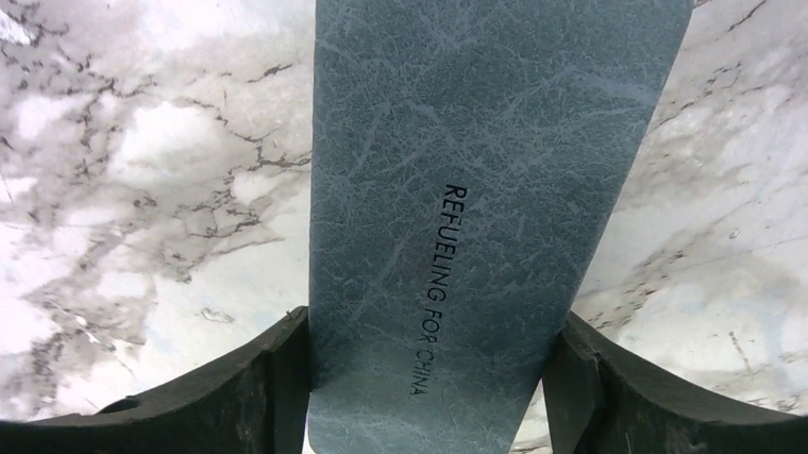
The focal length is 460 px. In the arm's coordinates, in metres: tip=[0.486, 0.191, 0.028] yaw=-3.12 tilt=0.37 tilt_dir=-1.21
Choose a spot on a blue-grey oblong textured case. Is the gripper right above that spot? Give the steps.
Blue-grey oblong textured case: pixel (485, 96)
Going straight down, the gripper lands at: (432, 314)
Offset right in the picture ≈ 0.016 m
Offset up in the picture ≈ 0.074 m
Picture right, in the arm's axes = (cos(yaw), sin(yaw)) = (cos(-3.12), sin(-3.12)) = (-1.000, -0.022)
Picture up, in the arm's axes = (-sin(yaw), cos(yaw)) = (0.022, -1.000)
Move = offset right × picture right + offset up × picture up = 0.016 × (-1.000, -0.022) + 0.074 × (0.022, -1.000) = (-0.014, -0.074) m
Target = tip + move = (0.486, 0.191) + (-0.014, -0.074) = (0.472, 0.117) m
Length of the move = √((-0.014)² + (-0.074)²) = 0.075 m
Lined up (within 0.02 m)? 0.075 ≥ 0.02, so no
